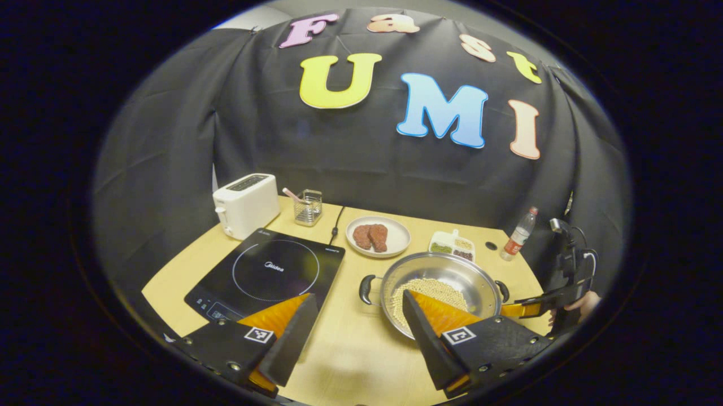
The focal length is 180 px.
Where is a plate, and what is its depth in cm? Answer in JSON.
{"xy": [397, 233], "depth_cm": 65.4}
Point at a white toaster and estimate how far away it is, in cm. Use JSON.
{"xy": [247, 199], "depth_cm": 48.7}
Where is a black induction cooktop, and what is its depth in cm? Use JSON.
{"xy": [279, 267], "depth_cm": 38.6}
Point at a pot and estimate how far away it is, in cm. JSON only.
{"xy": [443, 267], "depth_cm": 44.8}
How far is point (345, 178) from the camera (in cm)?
79.7
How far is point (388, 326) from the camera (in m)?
0.31
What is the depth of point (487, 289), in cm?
33.3
